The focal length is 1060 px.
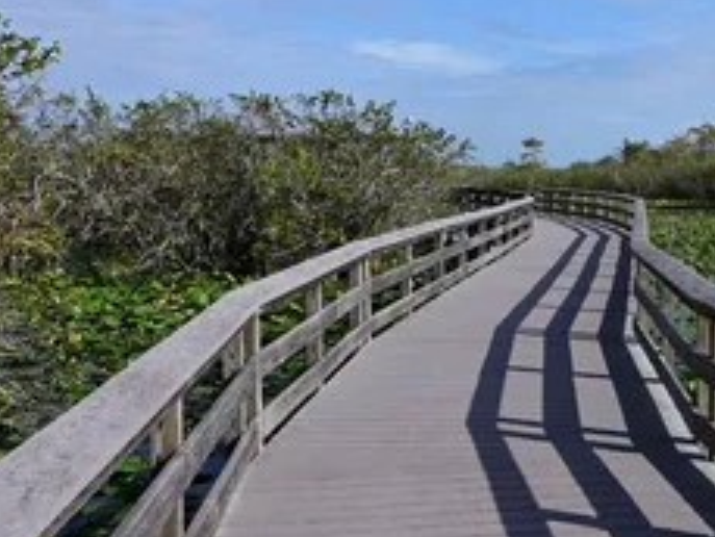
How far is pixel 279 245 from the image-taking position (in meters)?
14.2

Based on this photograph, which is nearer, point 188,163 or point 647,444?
point 647,444

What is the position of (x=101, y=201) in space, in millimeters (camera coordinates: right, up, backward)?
(-2970, 830, -13451)

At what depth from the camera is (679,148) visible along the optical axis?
43106 mm

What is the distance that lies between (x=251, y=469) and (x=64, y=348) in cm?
418

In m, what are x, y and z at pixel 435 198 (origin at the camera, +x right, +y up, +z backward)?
(1.35, 1.20, -18.02)

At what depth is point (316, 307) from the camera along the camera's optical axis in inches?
251

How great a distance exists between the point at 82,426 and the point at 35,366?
19.5ft

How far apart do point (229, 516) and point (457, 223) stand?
22.2 ft

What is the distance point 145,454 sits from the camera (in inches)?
255

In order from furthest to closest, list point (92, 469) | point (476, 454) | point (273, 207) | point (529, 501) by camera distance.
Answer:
1. point (273, 207)
2. point (476, 454)
3. point (529, 501)
4. point (92, 469)

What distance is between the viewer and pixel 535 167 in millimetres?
48671

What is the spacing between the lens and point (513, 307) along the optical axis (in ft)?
33.9

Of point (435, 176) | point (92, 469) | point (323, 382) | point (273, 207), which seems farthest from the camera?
point (435, 176)

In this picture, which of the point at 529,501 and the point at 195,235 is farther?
the point at 195,235

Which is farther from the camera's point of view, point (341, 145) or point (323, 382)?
point (341, 145)

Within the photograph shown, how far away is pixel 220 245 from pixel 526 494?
10.4 meters

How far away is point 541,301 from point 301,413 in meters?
5.04

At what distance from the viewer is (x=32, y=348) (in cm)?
893

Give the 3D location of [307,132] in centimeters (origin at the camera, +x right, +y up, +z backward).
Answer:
(-64, 186, -1474)

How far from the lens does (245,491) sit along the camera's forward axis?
479 centimetres

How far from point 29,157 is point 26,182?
45 centimetres

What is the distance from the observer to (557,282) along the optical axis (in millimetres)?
12408
